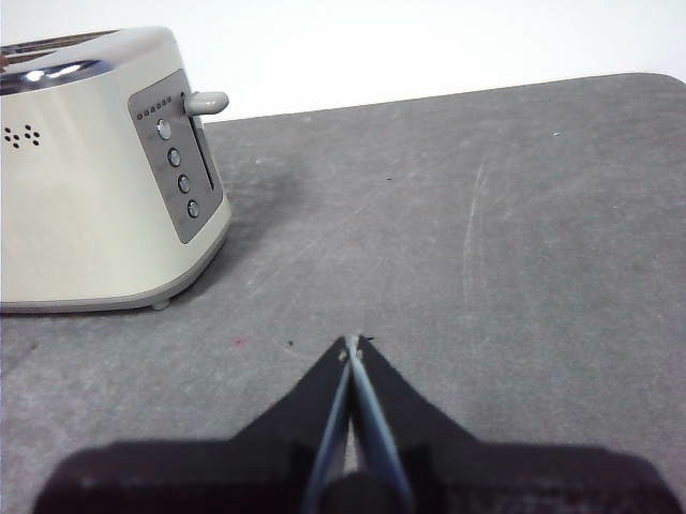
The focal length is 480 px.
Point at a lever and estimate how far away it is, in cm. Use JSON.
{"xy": [210, 102], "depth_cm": 35.2}
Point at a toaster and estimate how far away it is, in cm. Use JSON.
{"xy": [118, 211], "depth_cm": 31.7}
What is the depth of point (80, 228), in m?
0.318
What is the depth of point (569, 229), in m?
0.378
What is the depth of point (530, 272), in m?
0.342
